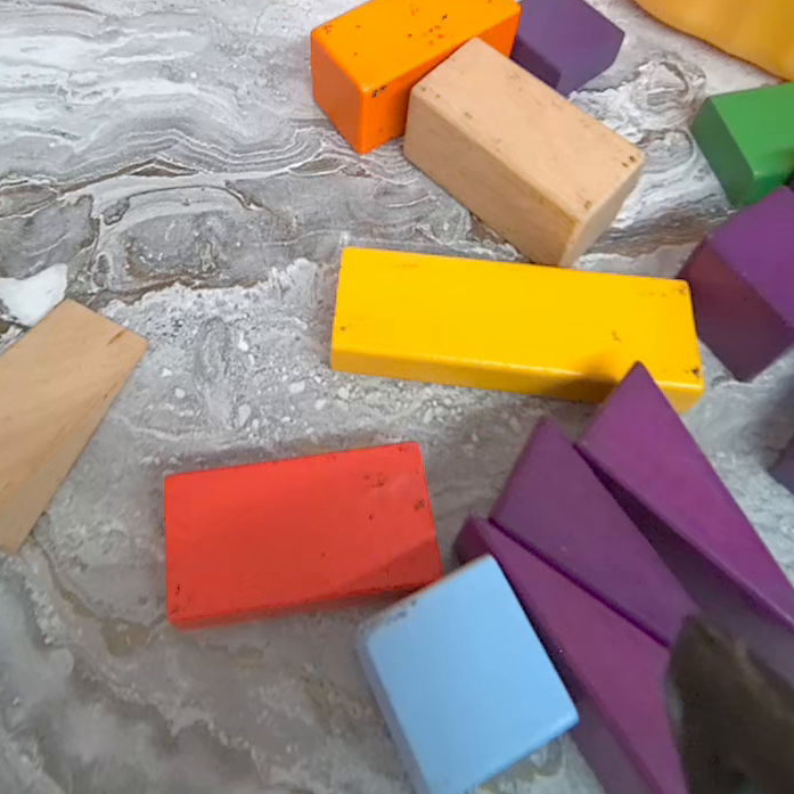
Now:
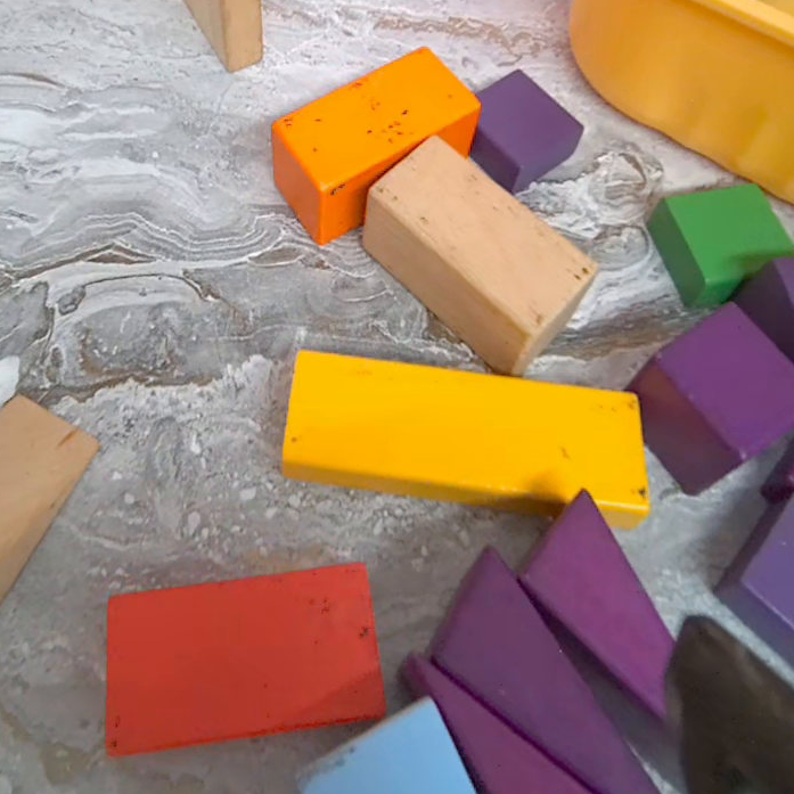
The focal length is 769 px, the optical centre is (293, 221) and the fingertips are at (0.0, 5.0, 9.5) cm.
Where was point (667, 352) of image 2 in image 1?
[718, 233]
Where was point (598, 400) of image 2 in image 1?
[648, 287]
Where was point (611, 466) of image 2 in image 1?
[663, 347]
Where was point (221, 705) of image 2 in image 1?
[280, 573]
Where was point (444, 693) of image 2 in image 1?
[504, 550]
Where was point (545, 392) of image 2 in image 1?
[594, 280]
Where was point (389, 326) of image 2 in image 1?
[432, 229]
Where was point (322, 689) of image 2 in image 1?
[380, 558]
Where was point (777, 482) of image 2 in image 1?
out of view
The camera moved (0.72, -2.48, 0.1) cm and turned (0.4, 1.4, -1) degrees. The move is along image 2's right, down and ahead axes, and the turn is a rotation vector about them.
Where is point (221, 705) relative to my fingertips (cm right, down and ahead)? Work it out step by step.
Same point in image 1: (280, 573)
Lens distortion: small
Corrected for the turn = (280, 573) rotated by (-0.4, -1.4, 1) degrees = (255, 579)
Shift in y = 579 - 705 = -126 px
Pixels from centre = 579 - 221 = 358 px
Depth = (focal length × move down - pixels from centre × move ahead) / shift = (769 × (-2.48) - 358 × 0.1) / (-126) = (-1907.12 - 35.8) / (-126) = -1942.92 / (-126) = 15.4 cm
Right of the camera ≈ -1.5 cm
Down from the camera ≈ 9.0 cm
Offset = (right, down, depth) - fingertips = (-1.5, 9.0, 15.4) - (0.0, 5.0, 9.5) = (-1.5, 4.0, 5.9) cm
Between the fingers? no
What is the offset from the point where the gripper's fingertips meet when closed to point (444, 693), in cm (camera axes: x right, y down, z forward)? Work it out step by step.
Same point in image 1: (504, 550)
Lens distortion: small
Corrected for the turn = (504, 550) rotated by (-0.4, -1.4, 1) degrees = (479, 558)
Shift in y = 558 - 693 = -135 px
Pixels from centre = 558 - 221 = 337 px
Depth = (focal length × move down - pixels from centre × move ahead) / shift = (769 × (-2.48) - 337 × 0.1) / (-135) = (-1907.12 - 33.7) / (-135) = -1940.82 / (-135) = 14.4 cm
Right of the camera ≈ 2.8 cm
Down from the camera ≈ 8.3 cm
Offset = (right, down, depth) - fingertips = (2.8, 8.3, 14.4) - (0.0, 5.0, 9.5) = (2.8, 3.3, 4.9) cm
Between the fingers? no
